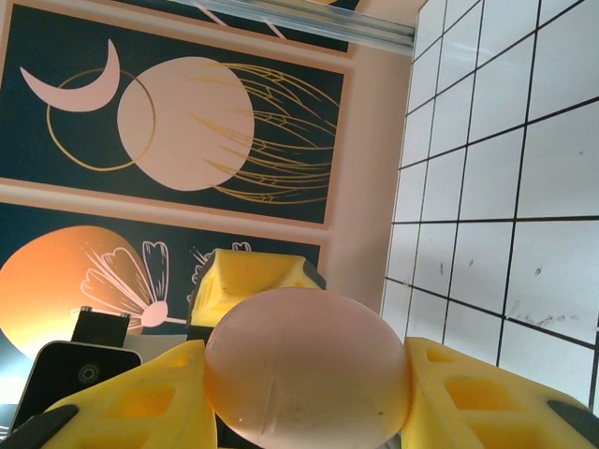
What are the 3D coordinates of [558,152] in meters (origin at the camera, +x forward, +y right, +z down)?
(0.335, 0.237, -0.070)

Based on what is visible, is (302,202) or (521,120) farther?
(302,202)

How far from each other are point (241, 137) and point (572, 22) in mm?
524

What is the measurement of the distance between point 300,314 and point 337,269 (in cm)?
67.1

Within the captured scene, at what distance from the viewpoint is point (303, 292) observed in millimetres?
81

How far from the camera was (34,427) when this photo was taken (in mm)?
59

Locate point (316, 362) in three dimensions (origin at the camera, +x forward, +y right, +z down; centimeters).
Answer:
(7.4, 0.4, 2.7)

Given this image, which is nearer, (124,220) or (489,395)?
(489,395)

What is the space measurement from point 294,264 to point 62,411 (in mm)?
87

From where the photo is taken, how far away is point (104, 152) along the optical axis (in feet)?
2.218

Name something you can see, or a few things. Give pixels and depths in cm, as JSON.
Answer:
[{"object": "charging case", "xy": [307, 365], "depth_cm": 7.4}]

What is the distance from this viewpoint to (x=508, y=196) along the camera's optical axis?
1.281ft

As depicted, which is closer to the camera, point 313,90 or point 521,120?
point 521,120

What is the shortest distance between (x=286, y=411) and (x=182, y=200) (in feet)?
2.186

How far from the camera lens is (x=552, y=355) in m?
0.312

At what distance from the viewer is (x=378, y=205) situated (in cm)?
74.9

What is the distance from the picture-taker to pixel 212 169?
707mm

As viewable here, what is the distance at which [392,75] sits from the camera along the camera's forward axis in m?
0.760
